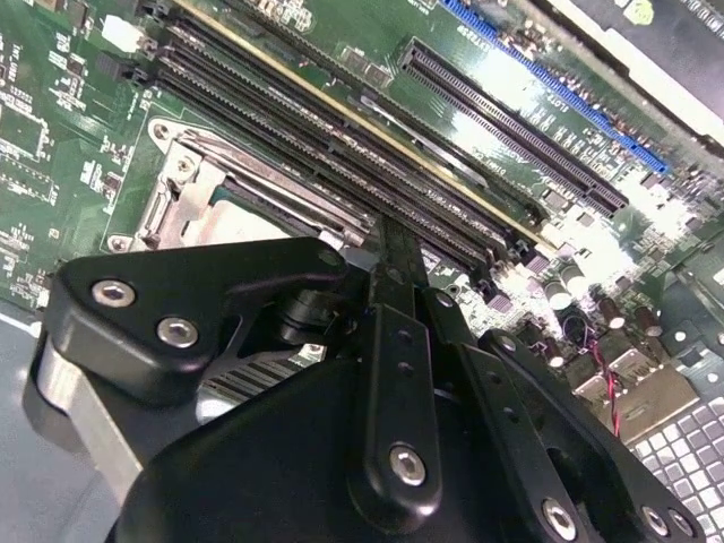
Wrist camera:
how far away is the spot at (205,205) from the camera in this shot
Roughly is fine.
Depth: 0.17 m.
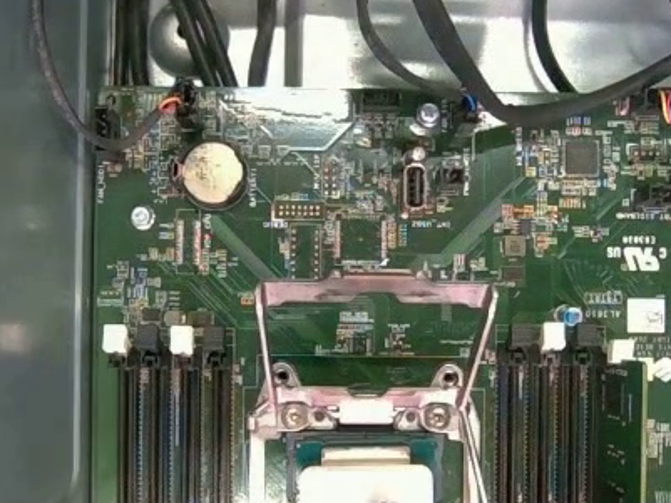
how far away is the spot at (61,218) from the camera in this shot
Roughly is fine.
Depth: 0.21 m.
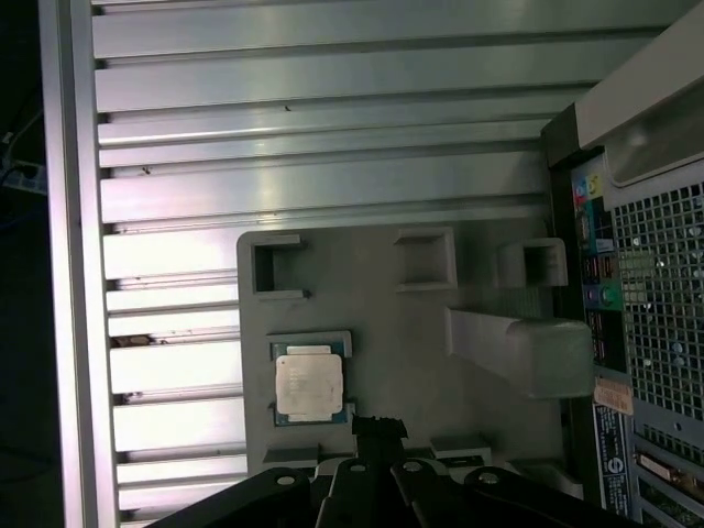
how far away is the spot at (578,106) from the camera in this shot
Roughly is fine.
Depth: 0.25 m.
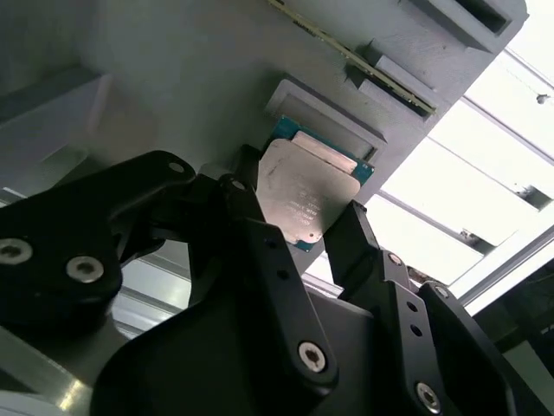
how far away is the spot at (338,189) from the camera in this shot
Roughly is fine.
Depth: 0.15 m.
